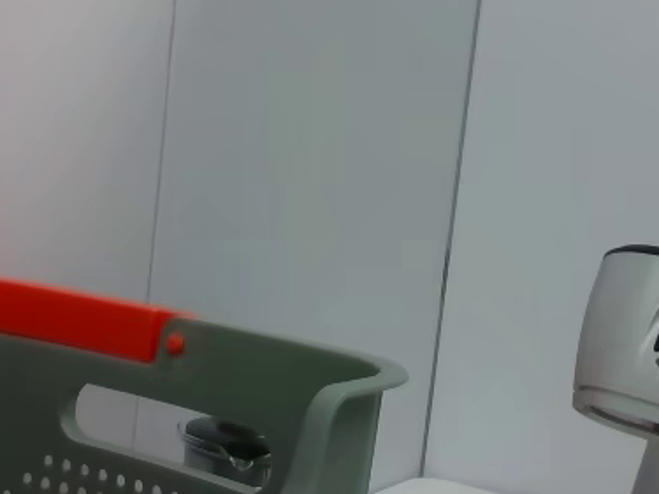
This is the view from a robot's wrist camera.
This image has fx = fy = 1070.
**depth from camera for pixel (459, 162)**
roughly 94.1cm

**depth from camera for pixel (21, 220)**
roughly 53.4cm

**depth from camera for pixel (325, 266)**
roughly 77.8cm

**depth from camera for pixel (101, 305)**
roughly 45.9cm

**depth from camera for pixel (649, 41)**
roughly 86.7cm

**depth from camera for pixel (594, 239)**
roughly 88.7cm

